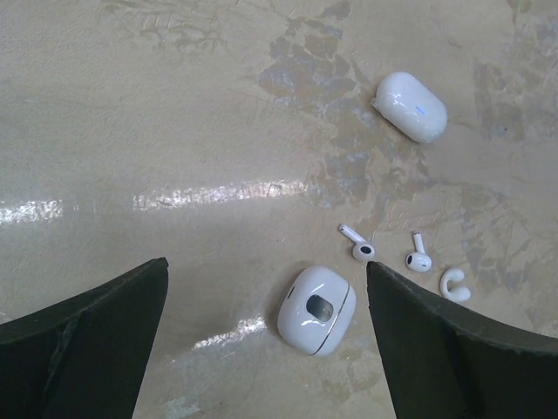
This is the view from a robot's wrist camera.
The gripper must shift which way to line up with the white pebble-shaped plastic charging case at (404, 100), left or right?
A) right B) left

A) right

